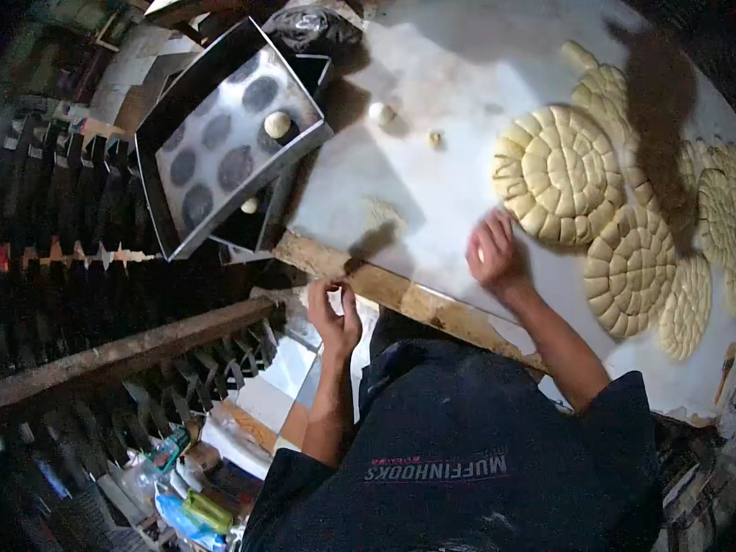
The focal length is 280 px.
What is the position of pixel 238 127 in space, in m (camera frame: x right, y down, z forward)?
(-0.256, -0.290, 0.457)

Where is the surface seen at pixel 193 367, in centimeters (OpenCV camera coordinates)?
(-71.4, 37.6, 95.2)

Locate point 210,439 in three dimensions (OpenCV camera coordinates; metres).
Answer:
(-1.345, 1.389, 1.826)

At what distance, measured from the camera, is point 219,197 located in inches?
18.84

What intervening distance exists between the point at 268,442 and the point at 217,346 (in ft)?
3.948

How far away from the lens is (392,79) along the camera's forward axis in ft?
1.498

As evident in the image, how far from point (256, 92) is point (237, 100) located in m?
0.048

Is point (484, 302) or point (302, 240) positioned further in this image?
point (302, 240)

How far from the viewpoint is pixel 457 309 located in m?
0.491

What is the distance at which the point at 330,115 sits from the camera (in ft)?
1.606

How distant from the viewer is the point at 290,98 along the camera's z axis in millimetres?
438

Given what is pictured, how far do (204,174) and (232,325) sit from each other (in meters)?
0.940

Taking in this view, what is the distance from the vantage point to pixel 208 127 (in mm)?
472

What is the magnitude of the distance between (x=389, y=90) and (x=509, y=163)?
267 millimetres

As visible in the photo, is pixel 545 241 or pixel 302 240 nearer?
pixel 545 241

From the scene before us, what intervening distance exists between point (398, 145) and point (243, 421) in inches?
83.64

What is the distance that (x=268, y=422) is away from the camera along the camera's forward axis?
5.882 ft

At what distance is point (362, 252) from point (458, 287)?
0.605ft

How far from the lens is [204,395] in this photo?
1.071 m

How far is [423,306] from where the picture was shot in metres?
0.502
